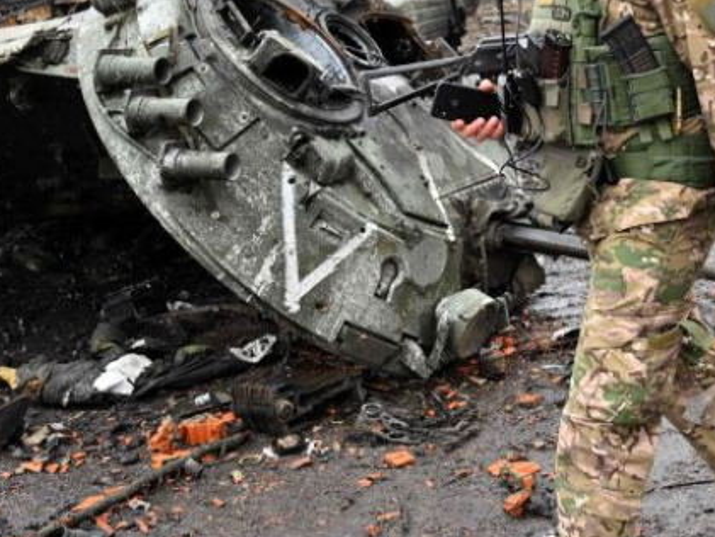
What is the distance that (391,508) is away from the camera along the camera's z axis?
4.12 metres

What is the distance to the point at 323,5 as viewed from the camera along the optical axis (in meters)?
6.28

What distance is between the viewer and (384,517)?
4062mm

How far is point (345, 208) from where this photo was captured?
4.89 m

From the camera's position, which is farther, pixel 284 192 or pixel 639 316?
pixel 284 192

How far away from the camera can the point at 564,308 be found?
249 inches

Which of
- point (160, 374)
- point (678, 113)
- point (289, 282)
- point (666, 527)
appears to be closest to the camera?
point (678, 113)

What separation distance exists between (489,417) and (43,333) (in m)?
3.25

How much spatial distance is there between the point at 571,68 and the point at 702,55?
0.38 m

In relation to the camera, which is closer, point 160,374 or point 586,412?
point 586,412

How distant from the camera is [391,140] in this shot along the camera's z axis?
5.40m

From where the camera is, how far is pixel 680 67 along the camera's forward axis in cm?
260

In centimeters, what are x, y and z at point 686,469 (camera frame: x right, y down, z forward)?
(126, 77, 405)

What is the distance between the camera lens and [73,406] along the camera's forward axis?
18.3 ft

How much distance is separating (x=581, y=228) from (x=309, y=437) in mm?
2299

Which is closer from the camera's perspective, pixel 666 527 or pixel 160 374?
pixel 666 527

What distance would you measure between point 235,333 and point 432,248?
152cm

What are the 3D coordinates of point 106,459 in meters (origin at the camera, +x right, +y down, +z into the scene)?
(-1.08, 0.83, 4.97)

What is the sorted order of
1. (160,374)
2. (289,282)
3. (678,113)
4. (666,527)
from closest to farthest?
1. (678,113)
2. (666,527)
3. (289,282)
4. (160,374)

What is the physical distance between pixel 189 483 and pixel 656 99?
276cm

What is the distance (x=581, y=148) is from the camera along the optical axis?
276 centimetres

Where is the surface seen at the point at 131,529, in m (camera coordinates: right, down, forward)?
(-0.83, 0.97, 4.28)

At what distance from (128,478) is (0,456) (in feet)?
2.52
